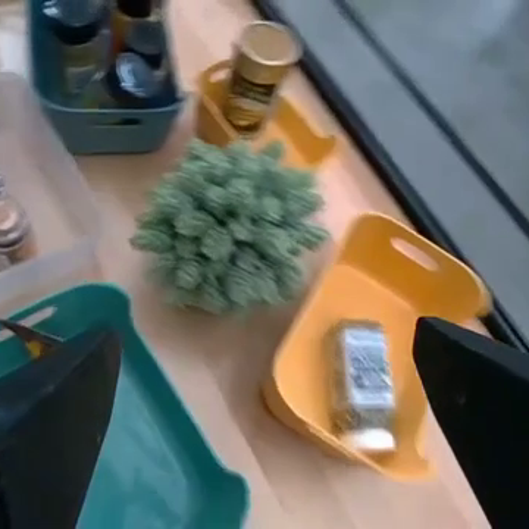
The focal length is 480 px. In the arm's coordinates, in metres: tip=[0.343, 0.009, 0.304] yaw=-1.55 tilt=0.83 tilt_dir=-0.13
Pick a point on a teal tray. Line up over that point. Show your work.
Teal tray: pixel (163, 485)
Going straight down, the gripper lands at: (171, 454)
Offset right in the image ≈ -0.004 m
Offset up in the image ≈ -0.023 m
Image right, in the arm's axes = (cos(yaw), sin(yaw)) = (cos(-1.55), sin(-1.55)) = (0.021, -1.000)
Image up, in the arm's axes = (-sin(yaw), cos(yaw)) = (1.000, 0.021)
Move = offset right · image right + offset up · image up = -0.004 · (0.021, -1.000) + (-0.023) · (1.000, 0.021) = (-0.023, 0.004) m
New position = tip + move = (0.343, 0.009) + (-0.023, 0.004) = (0.320, 0.013) m
Distance to move = √((-0.023)² + 0.004²) = 0.023 m
Lined up already (within 0.02 m)? 0.023 ≥ 0.02, so no
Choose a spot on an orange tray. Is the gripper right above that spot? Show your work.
Orange tray: pixel (393, 281)
Going straight down, the gripper lands at: (171, 454)
Offset right in the image ≈ 0.216 m
Offset up in the image ≈ 0.169 m
Image right, in the arm's axes = (cos(yaw), sin(yaw)) = (cos(-1.55), sin(-1.55)) = (0.021, -1.000)
Image up, in the arm's axes = (-sin(yaw), cos(yaw)) = (1.000, 0.021)
Move = offset right · image right + offset up · image up = 0.216 · (0.021, -1.000) + 0.169 · (1.000, 0.021) = (0.174, -0.212) m
New position = tip + move = (0.343, 0.009) + (0.174, -0.212) = (0.517, -0.203) m
Distance to move = √(0.174² + (-0.212)²) = 0.274 m
Lined up (within 0.02 m)? 0.274 ≥ 0.02, so no
